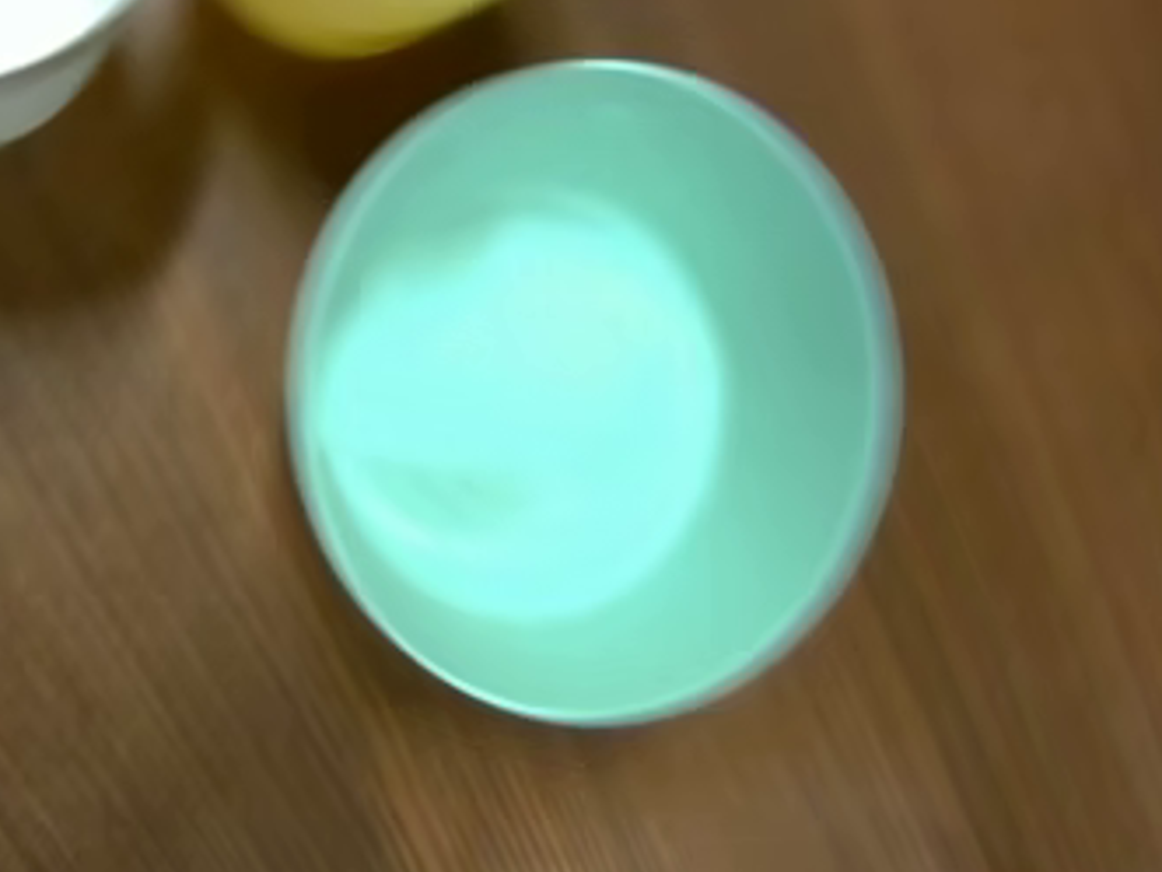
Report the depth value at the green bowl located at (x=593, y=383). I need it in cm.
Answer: Approximately 25.7 cm.
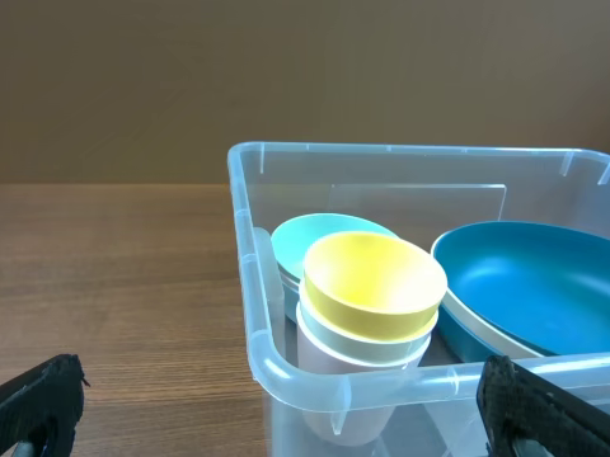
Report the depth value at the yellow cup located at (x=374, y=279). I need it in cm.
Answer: Approximately 23.3 cm.
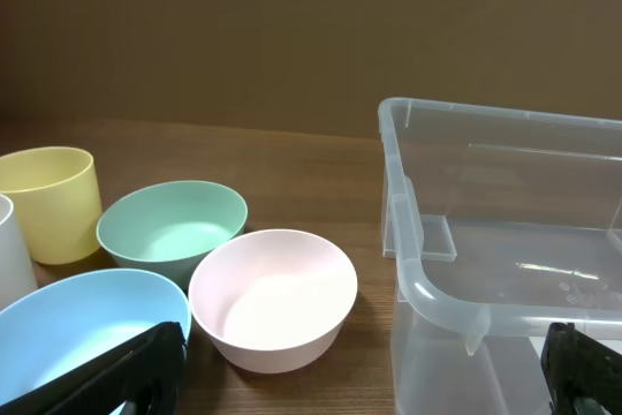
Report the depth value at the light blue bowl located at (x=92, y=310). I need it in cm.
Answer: Approximately 26.3 cm.
